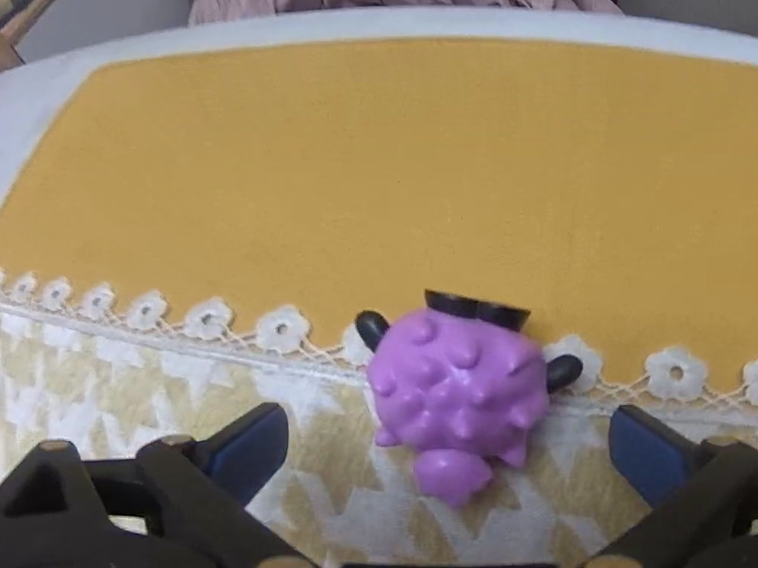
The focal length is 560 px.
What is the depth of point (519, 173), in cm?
22.2
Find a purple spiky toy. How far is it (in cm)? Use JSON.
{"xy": [461, 386], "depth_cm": 13.9}
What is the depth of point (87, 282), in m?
0.231
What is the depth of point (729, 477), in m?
0.076
